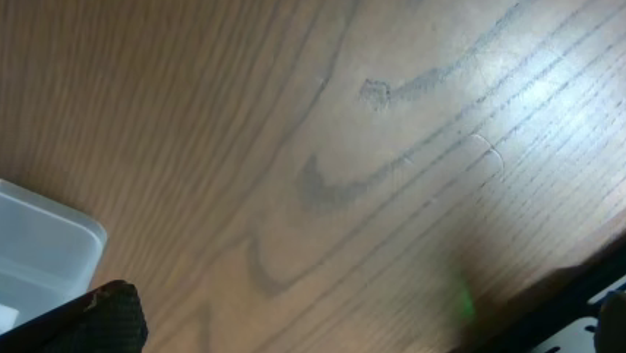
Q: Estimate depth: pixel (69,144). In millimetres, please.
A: 270 mm
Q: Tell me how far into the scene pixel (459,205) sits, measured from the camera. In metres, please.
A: 0.279 m
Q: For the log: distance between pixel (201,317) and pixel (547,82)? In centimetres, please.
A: 28.8 cm
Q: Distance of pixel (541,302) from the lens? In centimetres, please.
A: 33.2 cm
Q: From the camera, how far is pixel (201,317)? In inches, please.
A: 14.5 in
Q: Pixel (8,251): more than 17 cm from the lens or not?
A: yes
